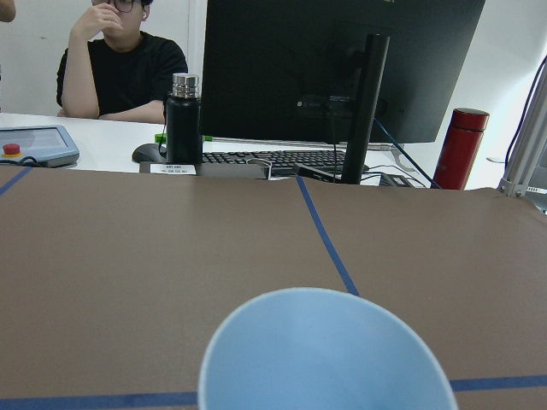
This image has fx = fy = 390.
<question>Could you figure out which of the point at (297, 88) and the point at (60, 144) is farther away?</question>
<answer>point at (60, 144)</answer>
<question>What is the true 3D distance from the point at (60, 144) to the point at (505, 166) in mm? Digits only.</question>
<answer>909</answer>
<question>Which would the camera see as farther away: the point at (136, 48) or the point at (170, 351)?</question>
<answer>point at (136, 48)</answer>
